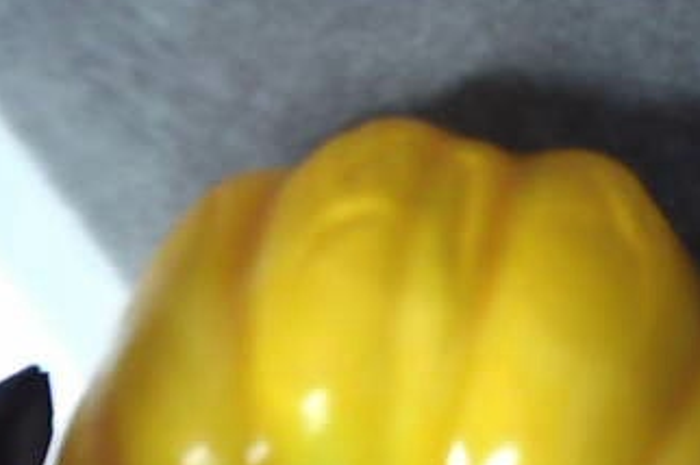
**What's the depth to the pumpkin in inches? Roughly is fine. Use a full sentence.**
From the lens, the pumpkin is about 3 inches away.

